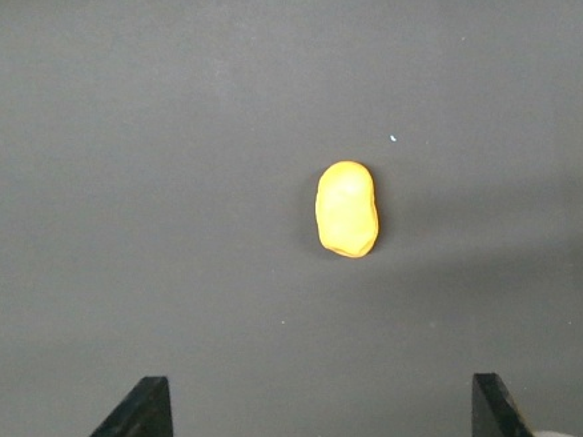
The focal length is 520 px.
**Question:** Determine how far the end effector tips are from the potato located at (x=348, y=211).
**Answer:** 32.5 centimeters

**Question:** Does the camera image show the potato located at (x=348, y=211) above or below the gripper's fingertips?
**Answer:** above

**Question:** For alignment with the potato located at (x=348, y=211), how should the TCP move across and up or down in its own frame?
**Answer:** right by 0.3 centimeters and up by 3.6 centimeters

